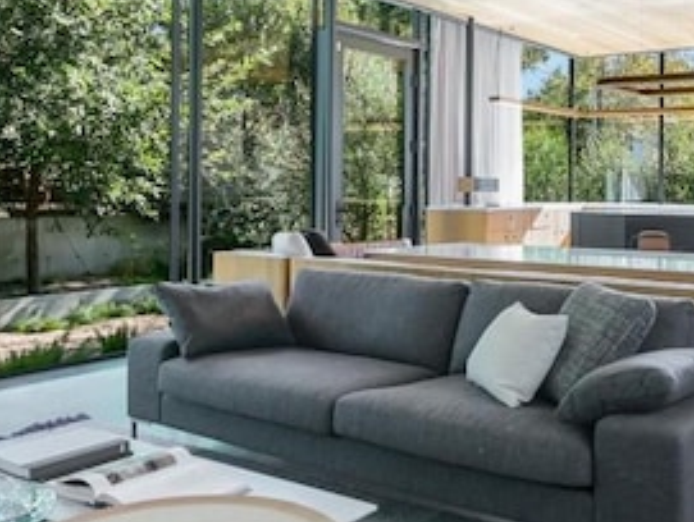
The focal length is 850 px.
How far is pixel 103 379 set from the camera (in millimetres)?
5860

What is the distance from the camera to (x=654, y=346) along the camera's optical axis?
3095 millimetres

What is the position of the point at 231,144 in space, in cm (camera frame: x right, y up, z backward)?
(-83, 90, -673)

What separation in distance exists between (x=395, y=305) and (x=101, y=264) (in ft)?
9.49

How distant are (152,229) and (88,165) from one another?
2.10 ft

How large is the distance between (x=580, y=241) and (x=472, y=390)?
559 centimetres

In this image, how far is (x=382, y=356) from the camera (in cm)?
395

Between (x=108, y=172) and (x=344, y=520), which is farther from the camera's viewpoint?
(x=108, y=172)

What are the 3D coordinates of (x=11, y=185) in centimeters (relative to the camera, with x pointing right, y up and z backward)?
(-198, 48, -570)

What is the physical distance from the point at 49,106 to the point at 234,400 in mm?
2992

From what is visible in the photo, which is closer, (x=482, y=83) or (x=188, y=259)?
(x=188, y=259)

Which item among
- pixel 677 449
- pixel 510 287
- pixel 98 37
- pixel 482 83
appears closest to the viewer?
pixel 677 449

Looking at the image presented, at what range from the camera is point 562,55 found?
1048cm

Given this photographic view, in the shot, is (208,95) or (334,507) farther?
(208,95)

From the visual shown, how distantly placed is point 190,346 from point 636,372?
86.4 inches

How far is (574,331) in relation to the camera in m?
3.08

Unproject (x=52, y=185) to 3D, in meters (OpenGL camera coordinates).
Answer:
(-1.81, 0.50, -5.89)

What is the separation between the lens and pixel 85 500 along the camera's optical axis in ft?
8.70

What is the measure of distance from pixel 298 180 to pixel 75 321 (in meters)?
2.08

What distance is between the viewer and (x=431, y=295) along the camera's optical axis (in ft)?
12.7

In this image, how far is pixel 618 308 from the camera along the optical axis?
119 inches

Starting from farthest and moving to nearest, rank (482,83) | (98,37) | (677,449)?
(482,83) > (98,37) > (677,449)

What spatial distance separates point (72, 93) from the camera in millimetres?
5919
